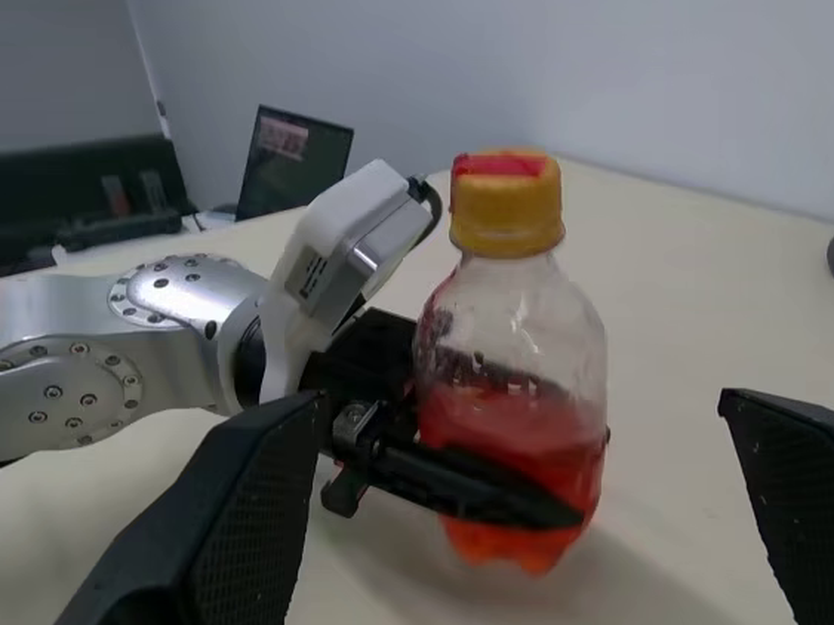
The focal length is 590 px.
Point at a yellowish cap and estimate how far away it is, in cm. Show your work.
Location: (505, 190)
Endpoints: (451, 204), (560, 204)
Size in the image = 560 - 451 = 109 px
Physical size ~ 3.0 cm
Depth = focal length * physical size / size in the image = 590 * 3.0 / 109 = 16.2 cm
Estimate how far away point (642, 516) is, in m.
0.262
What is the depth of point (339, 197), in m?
0.168
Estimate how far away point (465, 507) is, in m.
0.188
